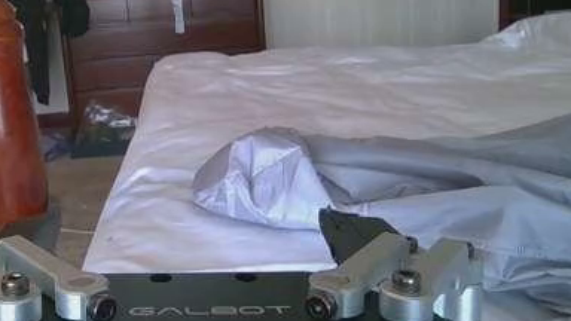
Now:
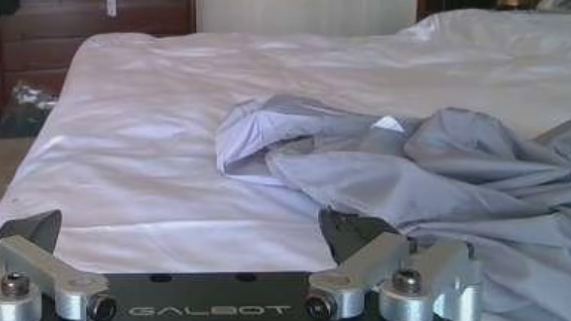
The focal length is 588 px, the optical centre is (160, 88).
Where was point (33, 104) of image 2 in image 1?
[105, 124]
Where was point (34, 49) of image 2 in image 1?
[105, 69]
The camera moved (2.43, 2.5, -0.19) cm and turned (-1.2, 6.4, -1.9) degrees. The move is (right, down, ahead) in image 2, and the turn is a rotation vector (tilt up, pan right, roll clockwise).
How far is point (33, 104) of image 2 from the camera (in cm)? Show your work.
In image 1: (105, 124)
Lens distortion: small
With the camera's turn undone = (105, 124) rotated by (1.2, -6.4, 1.9) degrees = (37, 109)
Disparity in y = 109 - 104 = 5 px, too small to triangulate
Estimated depth ≈ 334.4 cm
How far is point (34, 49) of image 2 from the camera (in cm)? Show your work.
In image 1: (105, 69)
Lens distortion: small
With the camera's turn undone = (105, 69) rotated by (1.2, -6.4, 1.9) degrees = (39, 53)
Disparity in x = 39 - 34 = 5 px, too small to triangulate
Estimated depth ≈ 335.3 cm
